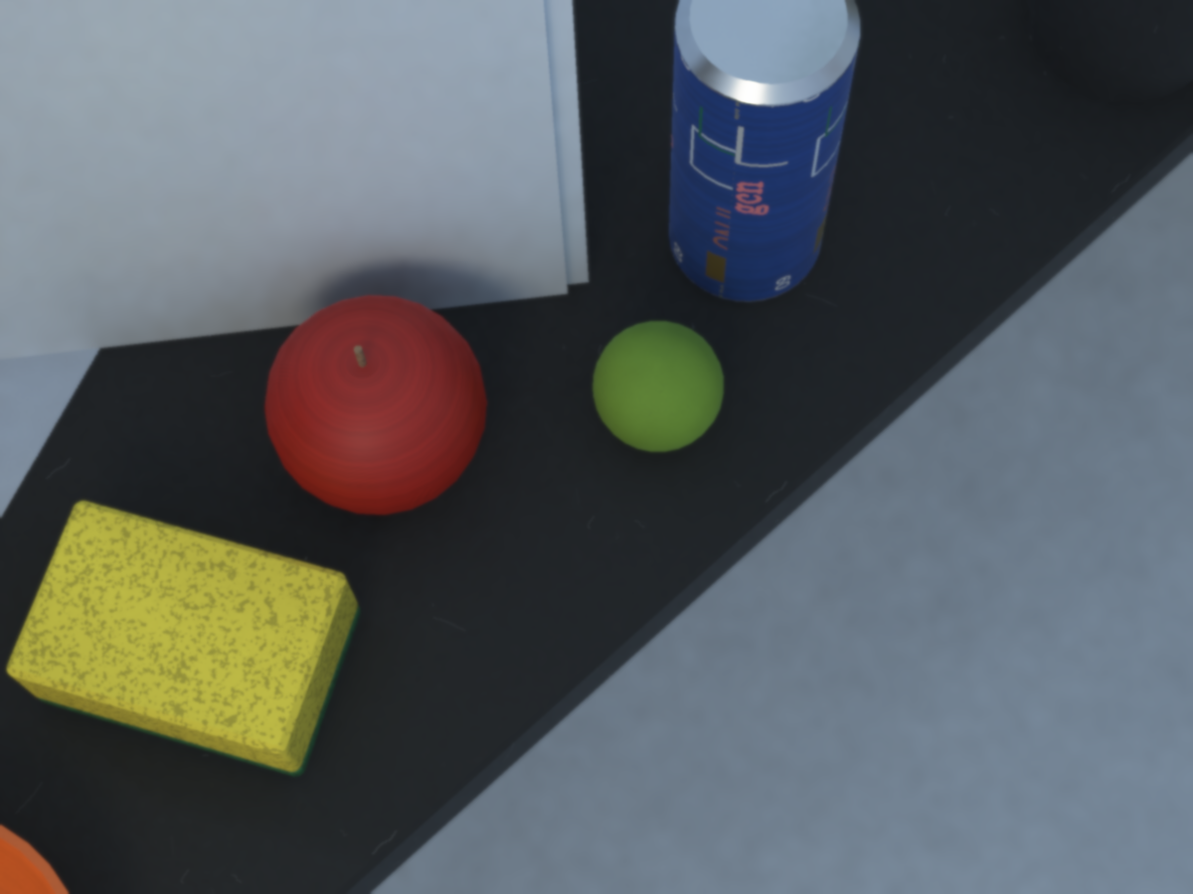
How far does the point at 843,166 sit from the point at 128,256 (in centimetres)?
25.1

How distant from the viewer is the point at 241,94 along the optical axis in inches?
20.44

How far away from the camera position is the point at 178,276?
24.05 inches

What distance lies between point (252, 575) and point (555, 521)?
103mm

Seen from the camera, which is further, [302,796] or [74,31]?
[302,796]

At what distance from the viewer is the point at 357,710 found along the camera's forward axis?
0.603 meters

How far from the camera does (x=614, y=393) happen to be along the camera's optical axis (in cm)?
60.3

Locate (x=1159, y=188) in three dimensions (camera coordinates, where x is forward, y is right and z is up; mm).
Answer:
(1451, 433, 199)

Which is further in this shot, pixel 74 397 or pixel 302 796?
pixel 74 397

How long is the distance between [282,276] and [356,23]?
0.466ft

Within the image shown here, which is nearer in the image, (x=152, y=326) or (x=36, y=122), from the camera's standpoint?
(x=36, y=122)

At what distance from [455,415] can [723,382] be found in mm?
91

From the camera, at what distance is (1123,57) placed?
0.644 meters

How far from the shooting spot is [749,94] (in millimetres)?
531

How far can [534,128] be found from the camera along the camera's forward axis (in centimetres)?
55.3

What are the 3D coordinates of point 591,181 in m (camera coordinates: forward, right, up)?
(0.672, -0.002, 0.095)

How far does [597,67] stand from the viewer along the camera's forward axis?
2.263 feet

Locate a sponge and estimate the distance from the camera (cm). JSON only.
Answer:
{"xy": [187, 637], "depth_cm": 57.5}
